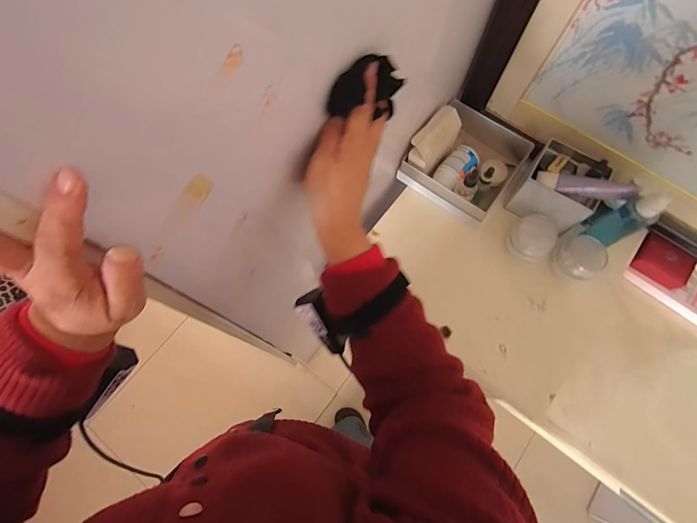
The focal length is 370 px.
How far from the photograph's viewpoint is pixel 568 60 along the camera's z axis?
51.7cm

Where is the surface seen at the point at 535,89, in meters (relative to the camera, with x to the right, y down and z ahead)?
(0.293, -0.268, 0.578)

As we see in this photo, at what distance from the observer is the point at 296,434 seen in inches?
17.92

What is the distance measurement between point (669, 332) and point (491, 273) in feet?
1.228

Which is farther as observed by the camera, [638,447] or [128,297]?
[638,447]

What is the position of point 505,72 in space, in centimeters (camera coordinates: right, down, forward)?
(24.9, -30.0, 58.7)

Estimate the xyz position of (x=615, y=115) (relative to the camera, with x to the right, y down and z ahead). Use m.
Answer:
(0.387, -0.212, 0.536)

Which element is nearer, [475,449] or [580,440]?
[475,449]

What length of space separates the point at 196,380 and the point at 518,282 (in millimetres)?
1214

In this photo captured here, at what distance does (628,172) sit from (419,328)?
43.9 centimetres

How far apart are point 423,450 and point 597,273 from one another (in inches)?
17.85

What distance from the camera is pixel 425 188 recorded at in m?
0.644

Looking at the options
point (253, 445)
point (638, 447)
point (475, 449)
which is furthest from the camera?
point (638, 447)

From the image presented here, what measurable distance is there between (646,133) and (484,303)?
33.1cm

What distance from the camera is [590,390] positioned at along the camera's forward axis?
1.982ft

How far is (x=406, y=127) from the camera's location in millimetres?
631

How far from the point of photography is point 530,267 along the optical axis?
0.597 metres

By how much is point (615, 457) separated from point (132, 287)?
0.795 m

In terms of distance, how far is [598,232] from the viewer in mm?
584

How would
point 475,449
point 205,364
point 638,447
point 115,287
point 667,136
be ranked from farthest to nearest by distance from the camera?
point 205,364 > point 638,447 > point 667,136 > point 475,449 > point 115,287

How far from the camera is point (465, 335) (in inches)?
22.94

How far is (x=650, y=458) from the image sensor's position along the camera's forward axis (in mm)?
668
